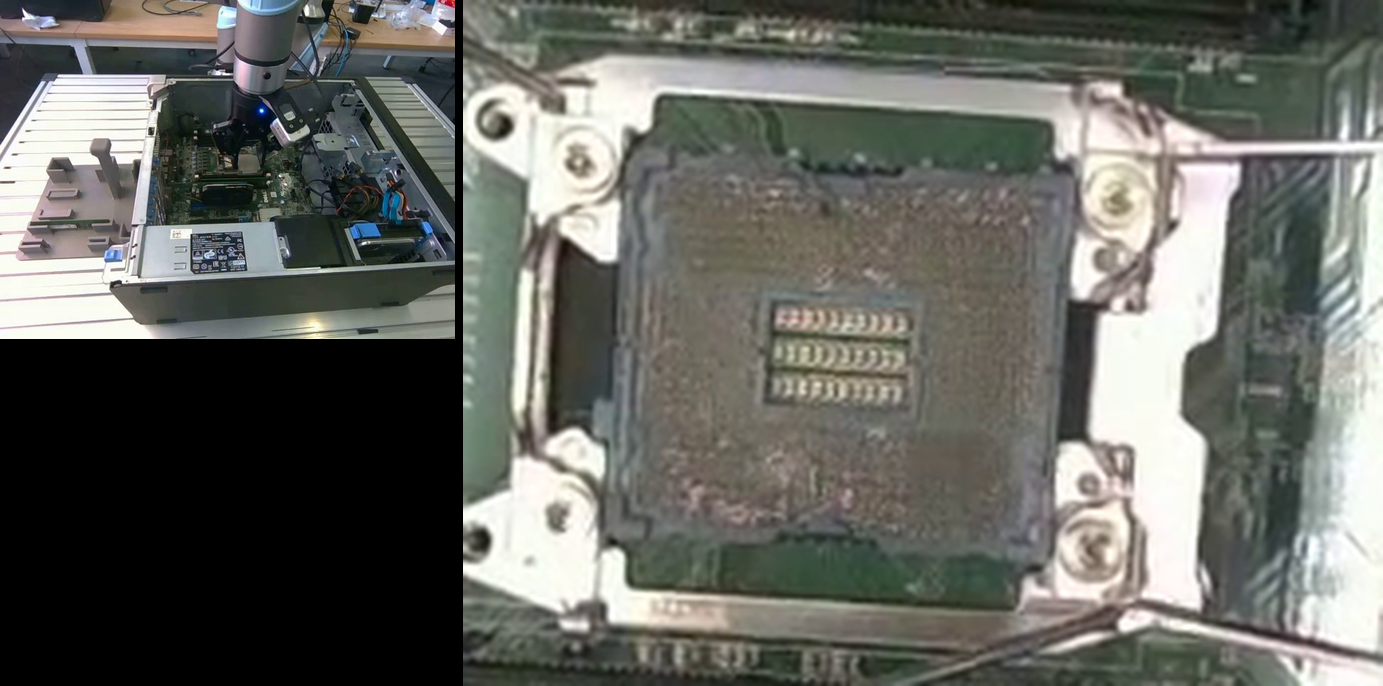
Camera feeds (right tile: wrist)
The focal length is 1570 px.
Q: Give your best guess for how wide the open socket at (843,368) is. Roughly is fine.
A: 9 centimetres
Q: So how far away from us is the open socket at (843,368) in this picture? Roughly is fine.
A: 21 centimetres
